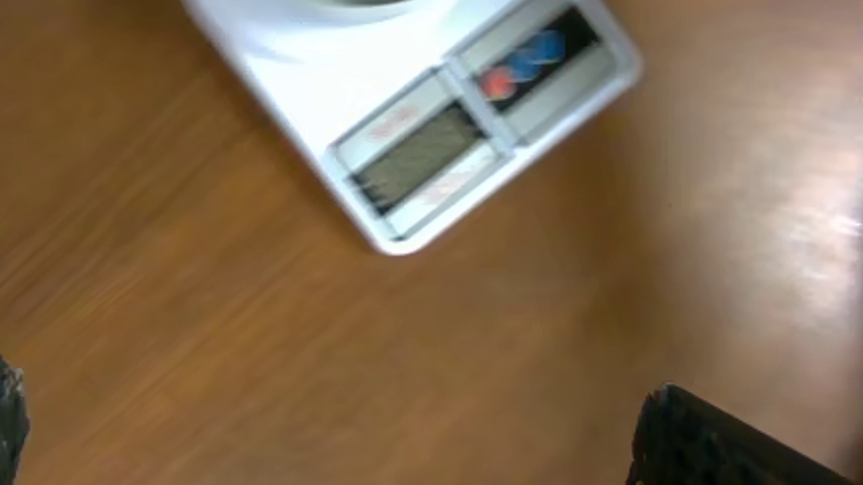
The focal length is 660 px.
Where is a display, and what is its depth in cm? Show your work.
Position in the image: (405, 170)
Edges: (369, 196), (472, 118)
Apparent span = √((472 - 369)² + (196 - 118)²) = 129 px
Real span ≈ 6.1 cm
Depth = focal length · real span / apparent span = 660 · 6.1 / 129 = 31.2 cm
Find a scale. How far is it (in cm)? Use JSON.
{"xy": [423, 101], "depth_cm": 30.6}
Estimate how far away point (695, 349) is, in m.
0.309
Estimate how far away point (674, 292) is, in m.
0.312
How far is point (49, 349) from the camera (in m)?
0.314
